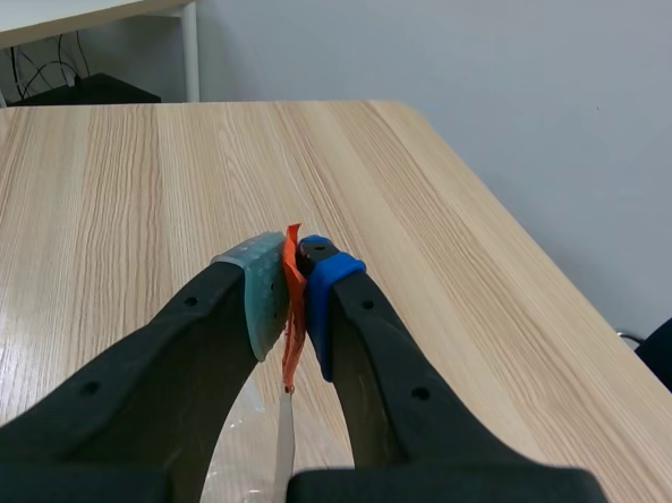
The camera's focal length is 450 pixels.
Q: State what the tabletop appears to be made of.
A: It seems to be made of light-coloured wood or a wood-grain laminate.
Q: Tell me which of point (316, 453) and point (65, 223) is more distant from the lens.
A: point (65, 223)
Q: In this photo, does the spot at (237, 459) lie less than 0.66 meters from the point the shot was taken from?
A: yep
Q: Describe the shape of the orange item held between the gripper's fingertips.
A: It is a thin, narrow strip that looks slightly crumpled.
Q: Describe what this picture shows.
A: A black two-fingered gripper with teal and blue coverings on its tips pinches a thin orange item above a light wood-grain table, with a pale grey wall behind.
Q: Could you estimate how far point (648, 11) is from the camera? Report lengths in m. No need to be exact. Leave out the unit.
A: 0.66
Q: Which of these two is further from the camera: point (519, 432), point (96, 194)?
A: point (96, 194)
